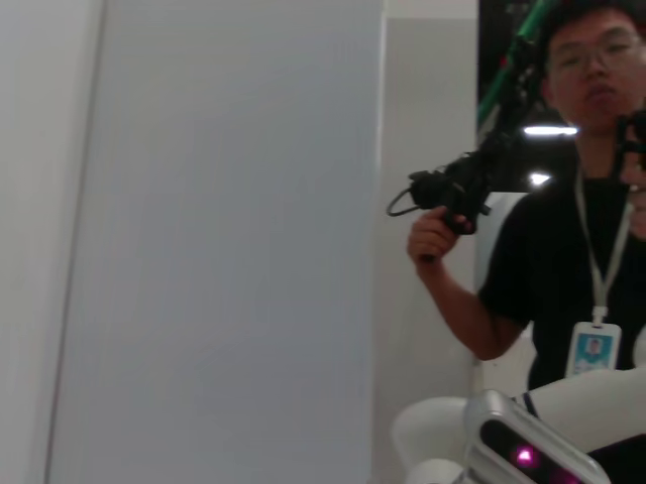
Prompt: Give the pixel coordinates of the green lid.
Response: not in view

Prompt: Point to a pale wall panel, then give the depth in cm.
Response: (222, 243), 71.3 cm

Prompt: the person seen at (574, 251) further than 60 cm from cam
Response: yep

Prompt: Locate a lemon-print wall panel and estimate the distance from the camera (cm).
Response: not in view

